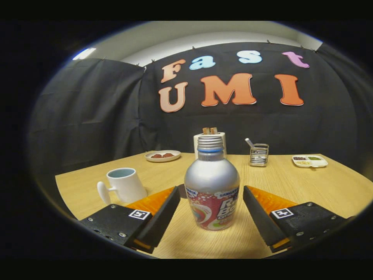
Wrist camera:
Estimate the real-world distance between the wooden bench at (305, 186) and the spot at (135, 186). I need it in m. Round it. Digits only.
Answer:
0.48
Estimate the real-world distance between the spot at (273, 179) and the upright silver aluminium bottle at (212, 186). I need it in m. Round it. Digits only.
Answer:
0.34
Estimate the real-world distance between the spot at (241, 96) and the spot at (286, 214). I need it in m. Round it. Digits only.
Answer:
0.83
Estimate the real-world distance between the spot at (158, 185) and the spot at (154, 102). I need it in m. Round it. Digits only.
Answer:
0.89
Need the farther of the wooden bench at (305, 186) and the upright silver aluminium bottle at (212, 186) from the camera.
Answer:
wooden bench
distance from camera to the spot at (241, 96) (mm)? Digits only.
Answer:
727
